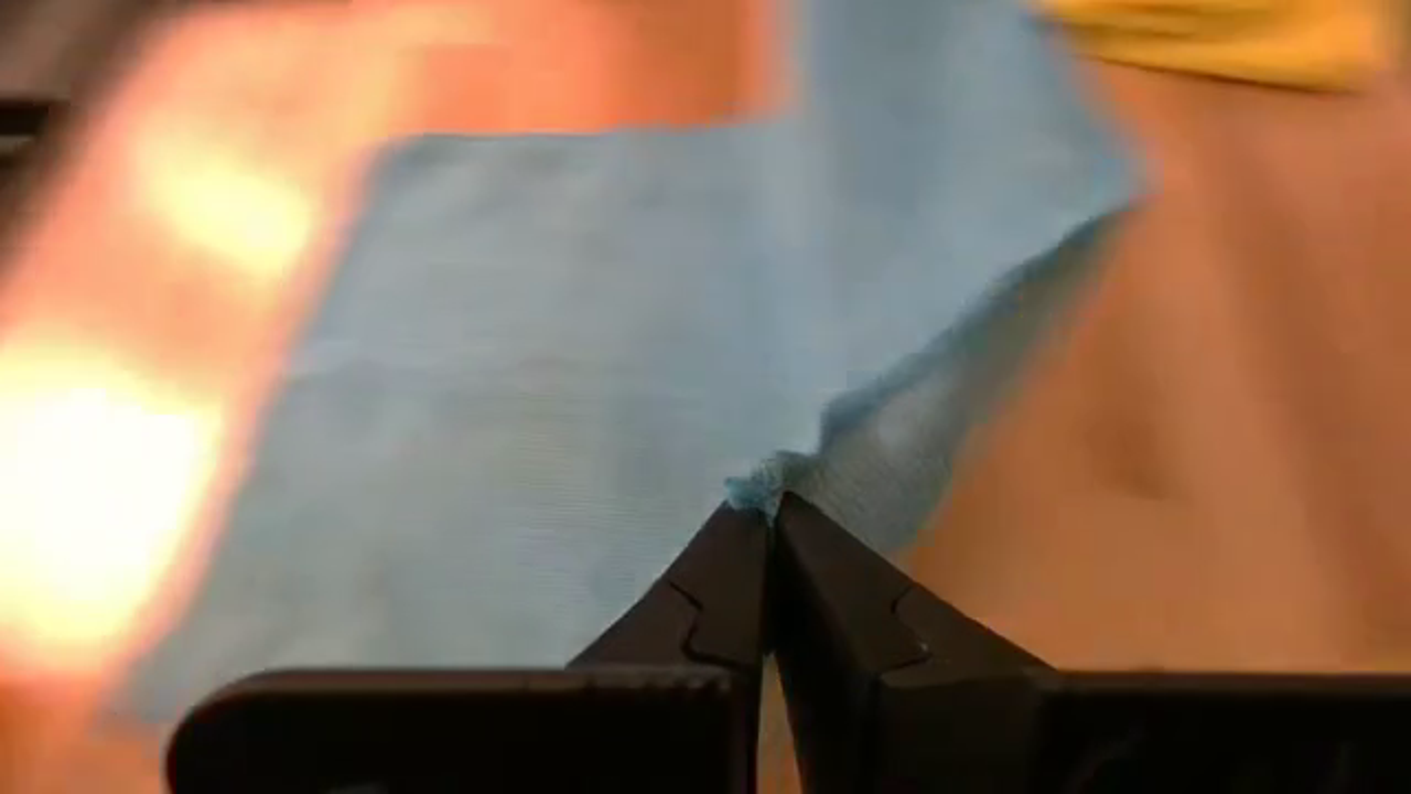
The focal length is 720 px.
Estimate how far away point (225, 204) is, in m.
0.384
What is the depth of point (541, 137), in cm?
36.8
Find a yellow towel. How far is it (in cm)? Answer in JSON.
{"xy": [1286, 43], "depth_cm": 31.0}
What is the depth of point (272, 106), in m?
0.419
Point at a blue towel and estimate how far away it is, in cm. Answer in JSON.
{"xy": [629, 301], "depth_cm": 30.9}
